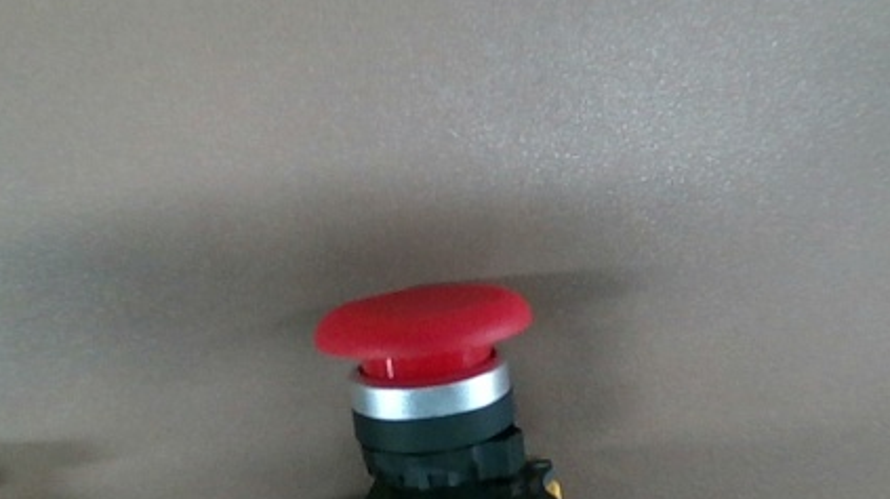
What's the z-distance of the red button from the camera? 5.8 inches
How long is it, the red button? 1.4 inches
